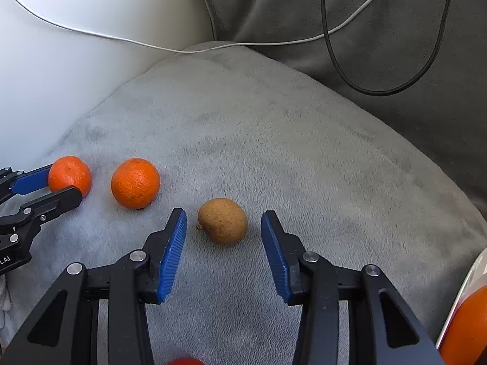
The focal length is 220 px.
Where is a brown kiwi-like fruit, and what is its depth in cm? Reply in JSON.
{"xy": [223, 218], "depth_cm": 11.6}
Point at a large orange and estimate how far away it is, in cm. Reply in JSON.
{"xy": [68, 170], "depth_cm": 14.5}
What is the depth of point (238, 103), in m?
0.19
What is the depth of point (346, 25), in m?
0.14
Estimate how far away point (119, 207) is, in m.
0.15
